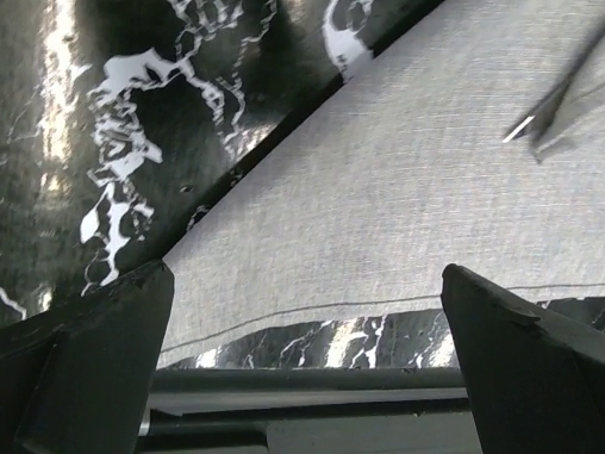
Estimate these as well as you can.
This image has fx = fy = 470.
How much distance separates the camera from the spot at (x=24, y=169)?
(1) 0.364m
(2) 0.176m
(2) 0.176m

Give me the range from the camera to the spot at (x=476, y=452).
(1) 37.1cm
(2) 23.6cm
(1) 37.1cm

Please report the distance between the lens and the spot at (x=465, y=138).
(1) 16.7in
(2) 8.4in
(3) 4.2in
(2) 8.4in

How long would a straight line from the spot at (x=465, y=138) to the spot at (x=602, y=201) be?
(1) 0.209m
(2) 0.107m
(2) 0.107m

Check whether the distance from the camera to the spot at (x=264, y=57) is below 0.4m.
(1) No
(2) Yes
(2) Yes

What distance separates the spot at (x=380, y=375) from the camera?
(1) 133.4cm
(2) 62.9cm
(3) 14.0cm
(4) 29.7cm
(4) 29.7cm

